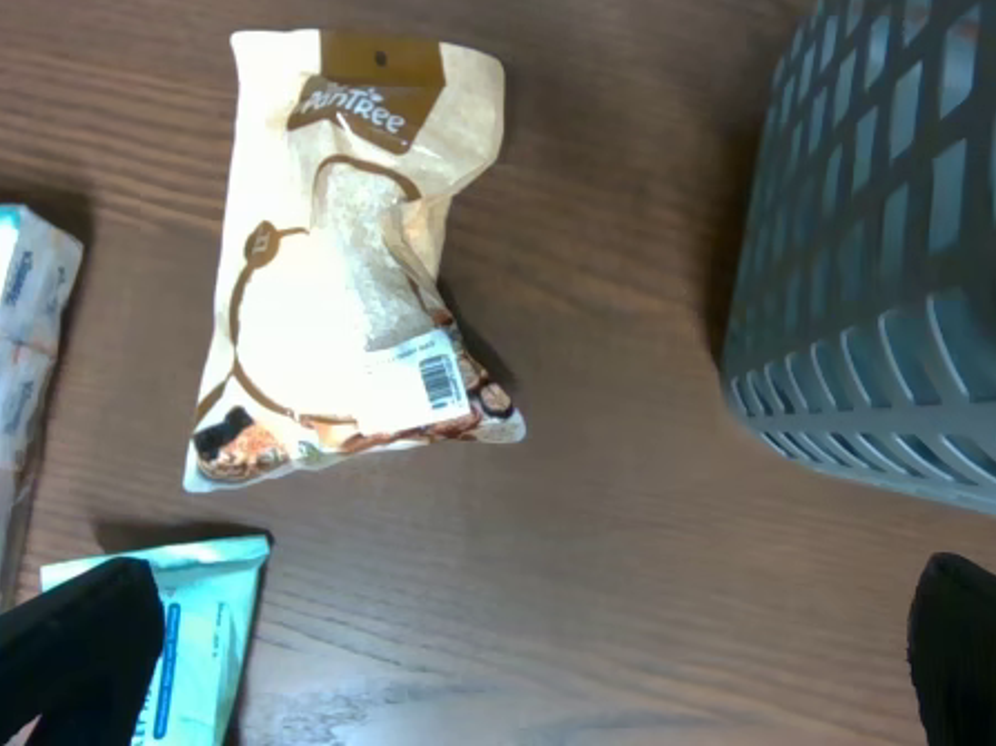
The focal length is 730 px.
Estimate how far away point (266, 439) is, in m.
0.326
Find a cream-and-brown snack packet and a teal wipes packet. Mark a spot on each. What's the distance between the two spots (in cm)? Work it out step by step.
Cream-and-brown snack packet: pixel (346, 377), depth ≈ 32.2 cm
Teal wipes packet: pixel (208, 571), depth ≈ 31.1 cm
Difference across the image ≈ 10.1 cm
Depth difference = 32.2 − 31.1 = 1.1 cm
Total distance = √(difference across the image² + depth difference²) = √(10.1² + 1.1²) = 10.2 cm
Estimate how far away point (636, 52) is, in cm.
40.0
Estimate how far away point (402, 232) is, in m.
0.348
